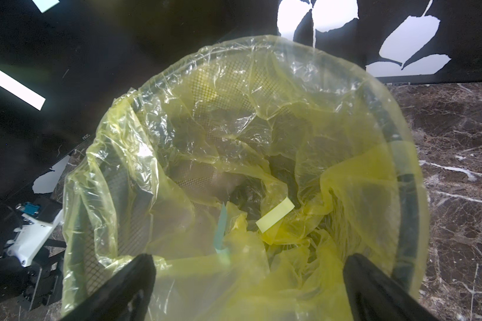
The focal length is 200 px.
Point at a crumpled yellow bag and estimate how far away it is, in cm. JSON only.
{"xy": [242, 106], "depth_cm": 23.6}
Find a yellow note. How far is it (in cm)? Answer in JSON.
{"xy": [275, 214], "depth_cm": 32.4}
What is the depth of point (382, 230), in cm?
10.6
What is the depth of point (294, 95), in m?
0.181
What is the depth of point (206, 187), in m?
0.310
